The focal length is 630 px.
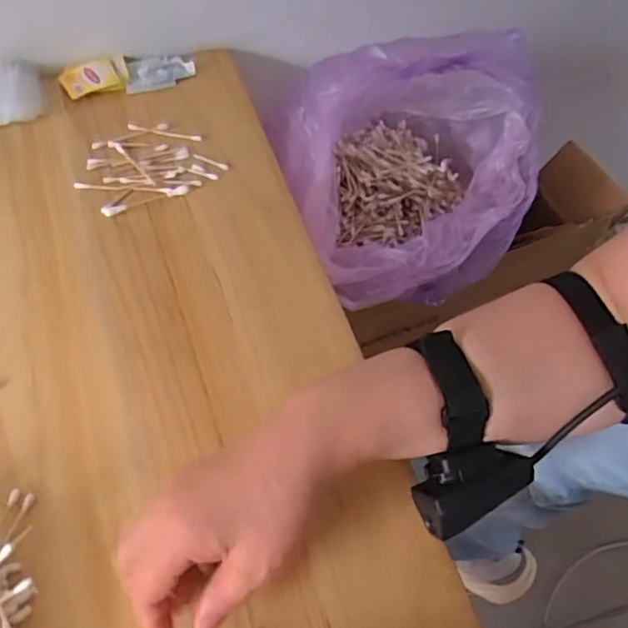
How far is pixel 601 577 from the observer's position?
0.90 m

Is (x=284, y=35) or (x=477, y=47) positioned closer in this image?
(x=477, y=47)

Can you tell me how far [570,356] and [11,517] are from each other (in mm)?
354

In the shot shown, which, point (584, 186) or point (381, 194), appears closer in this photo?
point (381, 194)

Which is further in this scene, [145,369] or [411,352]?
[145,369]

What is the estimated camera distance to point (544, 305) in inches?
15.40

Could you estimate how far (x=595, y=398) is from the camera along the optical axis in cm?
37.5

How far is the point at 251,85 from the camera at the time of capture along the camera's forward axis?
0.68 metres

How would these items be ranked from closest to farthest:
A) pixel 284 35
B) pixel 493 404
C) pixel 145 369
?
pixel 493 404 → pixel 145 369 → pixel 284 35

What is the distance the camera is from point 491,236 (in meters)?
0.66

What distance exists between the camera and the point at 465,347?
14.42 inches

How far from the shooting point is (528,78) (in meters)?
0.64

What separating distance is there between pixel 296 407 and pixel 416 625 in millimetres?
152

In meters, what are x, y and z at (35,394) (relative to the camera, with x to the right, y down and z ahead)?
(-0.198, 0.057, 0.449)

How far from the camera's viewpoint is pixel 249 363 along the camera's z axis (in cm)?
47.9

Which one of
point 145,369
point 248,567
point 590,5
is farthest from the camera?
point 590,5

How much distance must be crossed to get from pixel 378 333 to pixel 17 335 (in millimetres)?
421

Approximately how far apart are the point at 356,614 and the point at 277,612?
47 millimetres

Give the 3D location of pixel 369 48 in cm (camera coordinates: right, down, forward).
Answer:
(5.3, -25.2, 59.8)

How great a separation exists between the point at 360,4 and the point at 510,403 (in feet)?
1.61

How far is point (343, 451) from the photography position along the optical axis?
1.114 ft

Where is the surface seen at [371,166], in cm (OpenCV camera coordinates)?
(6.4, -16.6, 70.6)

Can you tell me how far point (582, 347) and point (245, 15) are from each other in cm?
46.7
